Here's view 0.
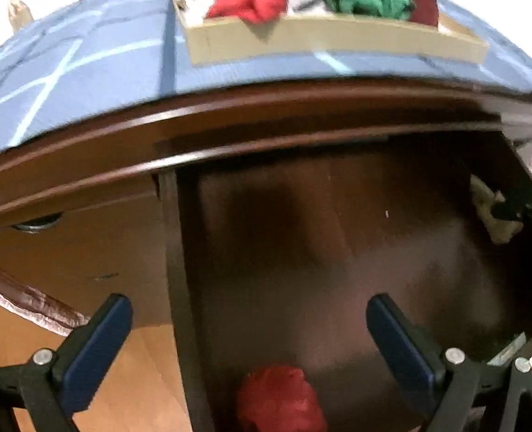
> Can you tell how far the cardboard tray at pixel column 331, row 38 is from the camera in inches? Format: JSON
{"value_in": 6.2}
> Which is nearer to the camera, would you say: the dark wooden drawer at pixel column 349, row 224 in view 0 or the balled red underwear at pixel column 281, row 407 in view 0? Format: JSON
{"value": "balled red underwear"}
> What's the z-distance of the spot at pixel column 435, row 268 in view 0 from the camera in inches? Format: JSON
{"value_in": 9.5}
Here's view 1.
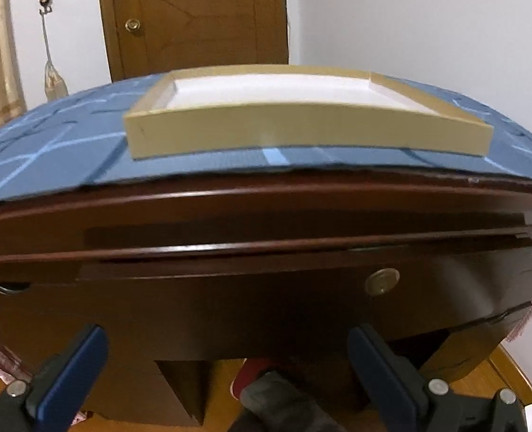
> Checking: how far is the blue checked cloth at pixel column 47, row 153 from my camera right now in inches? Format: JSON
{"value_in": 7.7}
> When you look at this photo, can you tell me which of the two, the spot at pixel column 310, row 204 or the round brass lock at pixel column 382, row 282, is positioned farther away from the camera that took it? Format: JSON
{"value": "round brass lock at pixel column 382, row 282"}
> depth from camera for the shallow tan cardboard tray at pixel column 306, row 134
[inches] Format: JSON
{"value_in": 6.9}
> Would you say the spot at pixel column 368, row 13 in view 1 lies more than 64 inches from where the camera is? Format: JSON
{"value": false}
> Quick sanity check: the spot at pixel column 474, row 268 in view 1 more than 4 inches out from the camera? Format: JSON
{"value": true}
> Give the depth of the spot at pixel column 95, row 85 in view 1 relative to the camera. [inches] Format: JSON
{"value_in": 42.0}
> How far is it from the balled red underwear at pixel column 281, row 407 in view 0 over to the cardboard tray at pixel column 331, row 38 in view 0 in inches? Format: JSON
{"value_in": 9.3}
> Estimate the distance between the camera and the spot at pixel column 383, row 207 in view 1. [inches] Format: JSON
{"value_in": 6.3}
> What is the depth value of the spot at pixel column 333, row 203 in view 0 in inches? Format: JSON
{"value_in": 10.9}
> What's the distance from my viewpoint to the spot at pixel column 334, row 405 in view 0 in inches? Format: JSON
{"value_in": 6.7}
